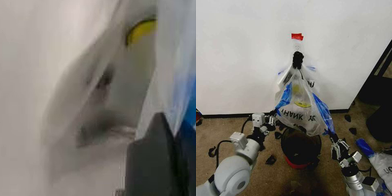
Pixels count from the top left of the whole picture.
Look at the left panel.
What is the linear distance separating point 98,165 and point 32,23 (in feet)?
0.658

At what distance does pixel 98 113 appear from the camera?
461 mm

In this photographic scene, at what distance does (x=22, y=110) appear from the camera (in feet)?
1.474

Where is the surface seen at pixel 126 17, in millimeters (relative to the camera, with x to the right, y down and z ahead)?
(38, -78, 414)

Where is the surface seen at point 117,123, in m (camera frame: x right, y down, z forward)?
(0.031, 0.029, 0.477)

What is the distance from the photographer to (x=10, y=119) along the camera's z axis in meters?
0.452

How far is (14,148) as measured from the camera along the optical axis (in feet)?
1.557

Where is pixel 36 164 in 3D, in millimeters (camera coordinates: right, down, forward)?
(-92, 76, 496)

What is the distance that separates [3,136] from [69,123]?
0.322 feet

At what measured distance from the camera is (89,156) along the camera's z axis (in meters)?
0.488

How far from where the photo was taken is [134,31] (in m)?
0.418

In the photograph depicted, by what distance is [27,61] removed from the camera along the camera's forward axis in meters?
0.420

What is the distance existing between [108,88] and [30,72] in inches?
4.14

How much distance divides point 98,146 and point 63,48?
13.0 cm

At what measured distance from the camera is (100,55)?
15.34 inches

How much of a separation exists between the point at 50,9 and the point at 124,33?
0.313ft

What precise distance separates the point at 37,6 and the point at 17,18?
2.7 cm

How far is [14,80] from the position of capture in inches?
16.83
